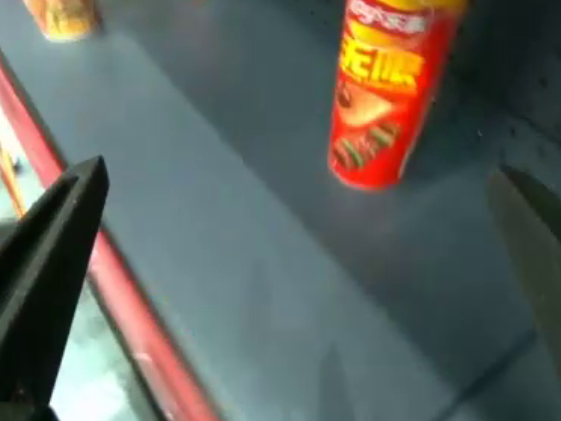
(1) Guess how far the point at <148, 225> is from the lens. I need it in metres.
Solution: 0.403 m.
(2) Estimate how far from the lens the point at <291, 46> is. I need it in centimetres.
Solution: 53.3 cm.
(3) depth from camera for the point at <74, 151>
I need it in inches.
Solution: 17.5 in.
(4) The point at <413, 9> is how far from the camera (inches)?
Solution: 10.7 in.
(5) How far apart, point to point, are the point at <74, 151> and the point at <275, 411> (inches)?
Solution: 11.2 in.
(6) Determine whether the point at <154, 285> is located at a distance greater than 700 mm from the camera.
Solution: No.
